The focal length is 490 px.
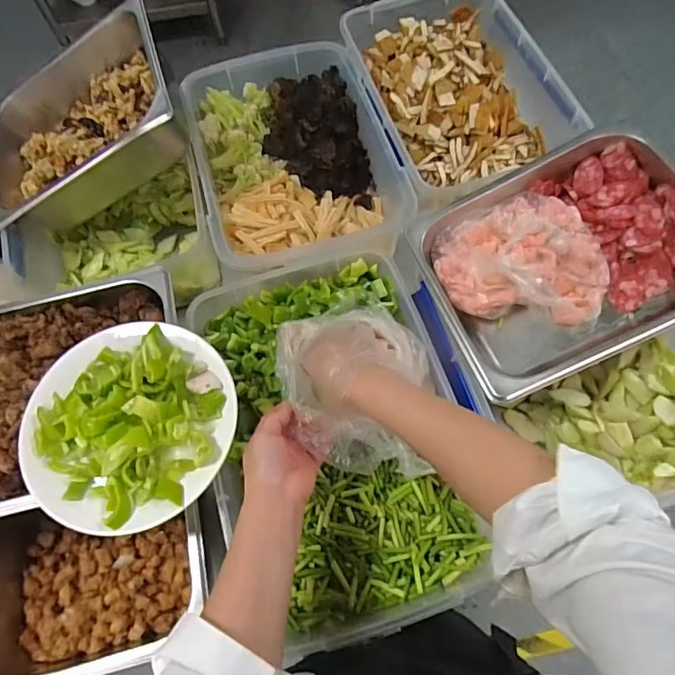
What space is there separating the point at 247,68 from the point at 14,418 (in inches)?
24.78

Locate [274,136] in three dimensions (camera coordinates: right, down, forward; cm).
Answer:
(-10.2, -32.7, 79.4)

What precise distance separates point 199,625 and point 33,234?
62.8 centimetres

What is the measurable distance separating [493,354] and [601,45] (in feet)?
6.989

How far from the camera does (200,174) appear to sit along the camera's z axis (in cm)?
69.9

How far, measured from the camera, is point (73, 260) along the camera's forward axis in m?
0.796

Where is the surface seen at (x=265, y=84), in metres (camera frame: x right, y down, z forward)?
(-0.121, -0.426, 0.821)

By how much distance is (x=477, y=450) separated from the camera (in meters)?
0.384

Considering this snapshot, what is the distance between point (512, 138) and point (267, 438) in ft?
2.144

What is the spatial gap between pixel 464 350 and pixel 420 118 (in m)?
0.441

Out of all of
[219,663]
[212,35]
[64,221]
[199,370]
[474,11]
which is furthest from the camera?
[212,35]

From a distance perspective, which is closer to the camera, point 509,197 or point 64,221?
point 509,197

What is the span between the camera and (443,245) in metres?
0.646

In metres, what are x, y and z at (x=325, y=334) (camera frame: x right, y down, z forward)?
(-0.013, -0.003, 0.520)

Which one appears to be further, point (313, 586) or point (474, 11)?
point (474, 11)

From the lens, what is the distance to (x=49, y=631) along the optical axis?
547mm

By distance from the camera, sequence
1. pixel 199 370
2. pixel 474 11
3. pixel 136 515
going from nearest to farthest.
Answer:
pixel 136 515
pixel 199 370
pixel 474 11

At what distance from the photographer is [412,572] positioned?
52.3 centimetres

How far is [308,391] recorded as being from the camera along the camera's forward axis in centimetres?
51.7

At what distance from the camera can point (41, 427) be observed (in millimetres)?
493

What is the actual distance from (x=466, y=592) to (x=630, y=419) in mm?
280

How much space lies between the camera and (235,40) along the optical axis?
6.861 feet

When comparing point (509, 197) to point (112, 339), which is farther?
point (509, 197)
